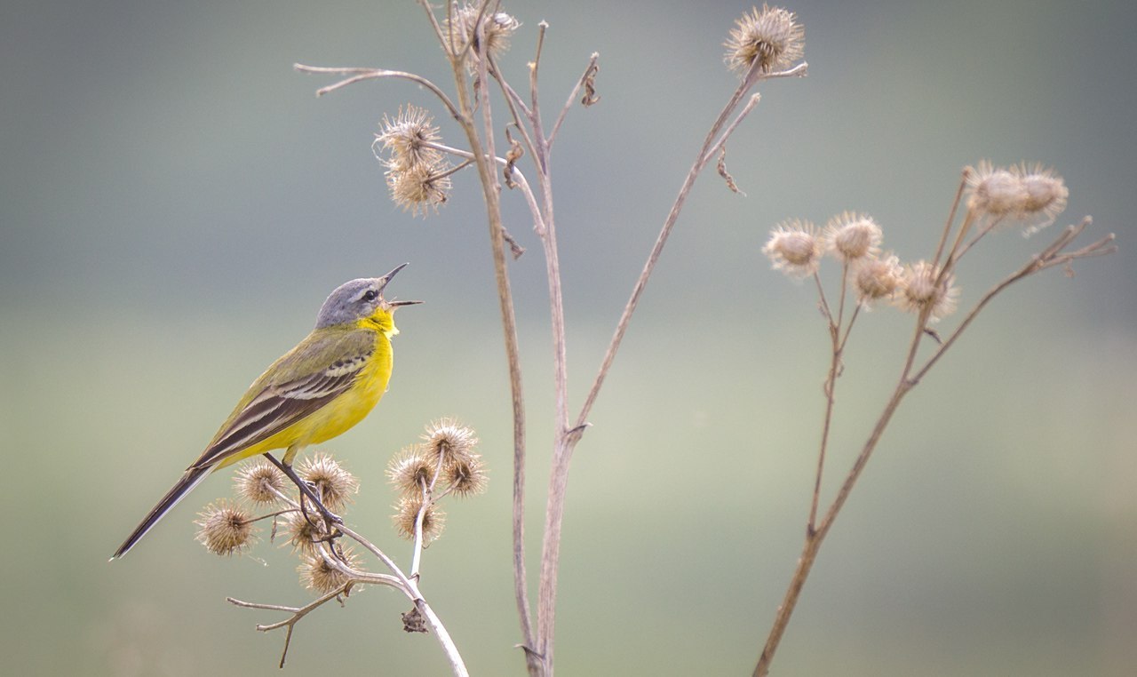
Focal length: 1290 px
real length of the bird at (x=304, y=393)? Roughly is fine.
About 7 inches.
narrower than 1 inch, the bird at (x=304, y=393)? Reply YES or NO.
NO.
